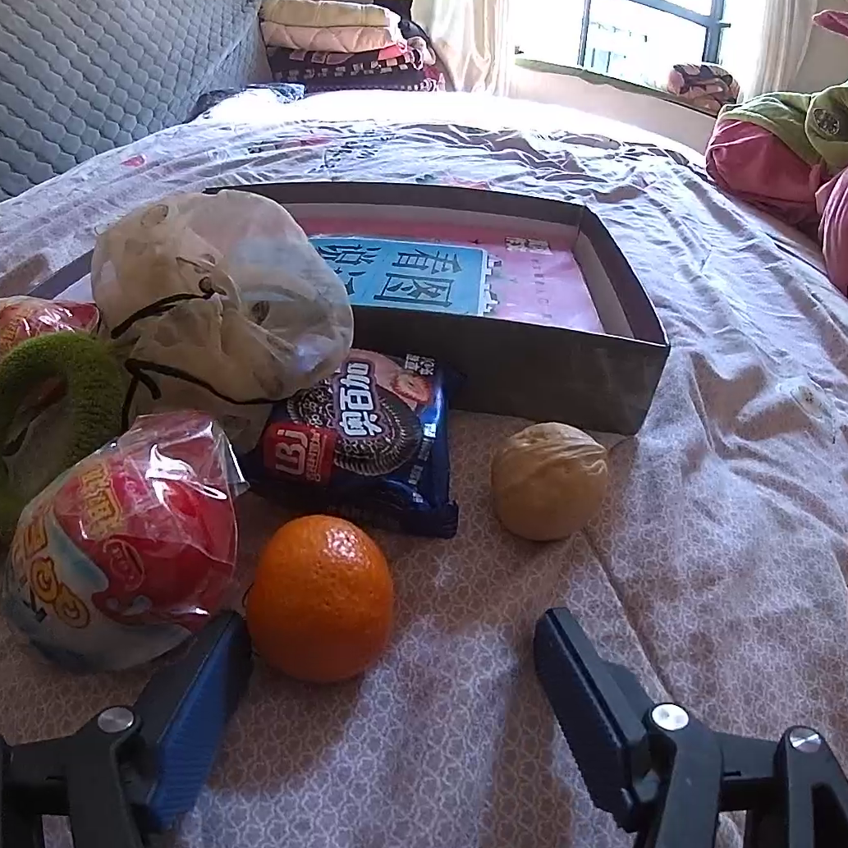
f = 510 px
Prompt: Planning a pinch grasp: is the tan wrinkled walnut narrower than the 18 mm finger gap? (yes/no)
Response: no

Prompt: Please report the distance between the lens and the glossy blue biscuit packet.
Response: 135 mm

